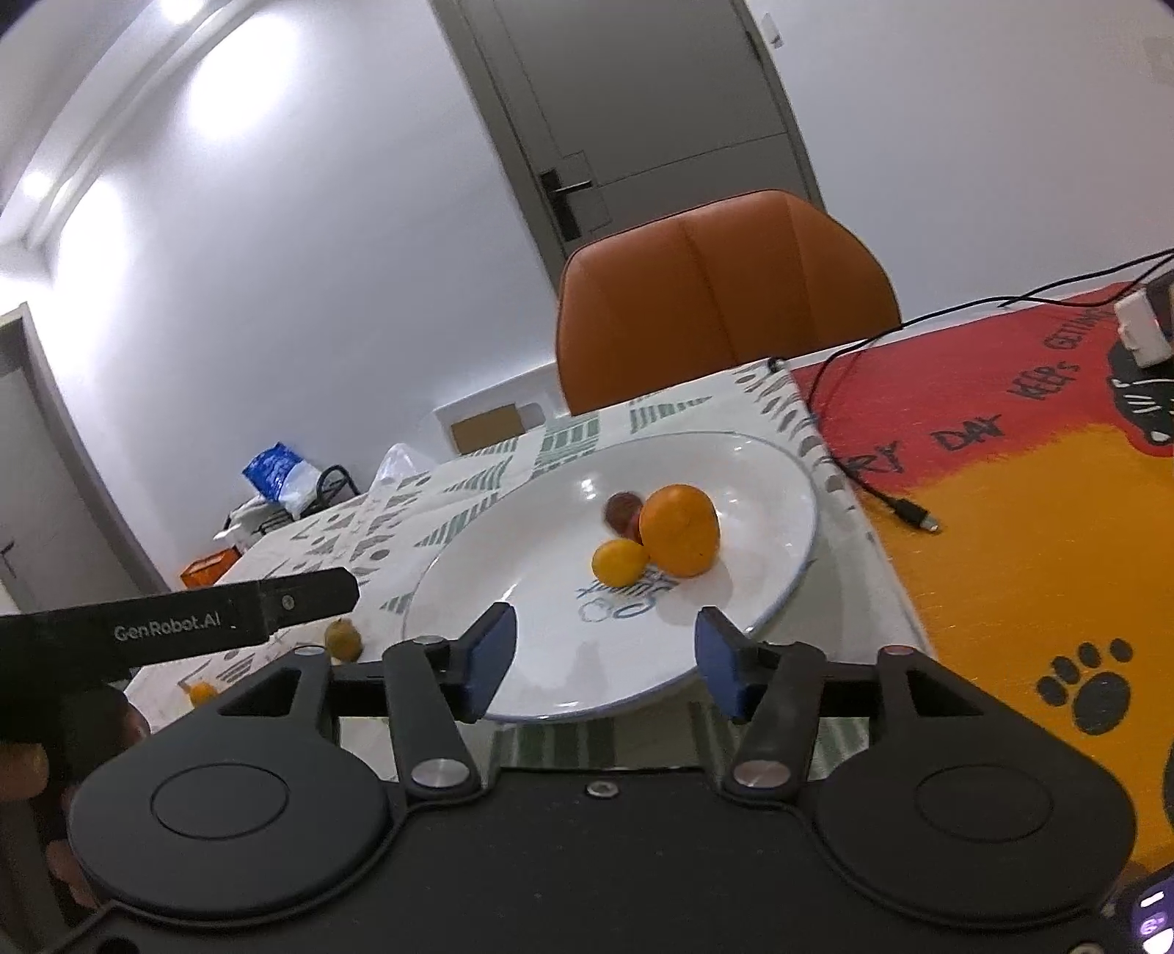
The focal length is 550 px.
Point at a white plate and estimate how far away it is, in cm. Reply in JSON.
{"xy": [596, 647], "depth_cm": 23.5}
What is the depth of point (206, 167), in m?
1.35
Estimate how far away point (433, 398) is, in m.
1.75
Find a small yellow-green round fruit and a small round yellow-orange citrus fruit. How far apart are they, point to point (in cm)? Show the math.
Small yellow-green round fruit: pixel (617, 564), depth: about 25.6 cm
Small round yellow-orange citrus fruit: pixel (679, 518), depth: about 23.8 cm
Offset across the image: about 3.5 cm
Depth offset = 25.6 - 23.8 = 1.8 cm
Total distance = sqrt(offset across the image^2 + depth offset^2) = sqrt(3.5^2 + 1.8^2) = 3.9 cm
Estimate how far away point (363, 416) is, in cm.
178.7
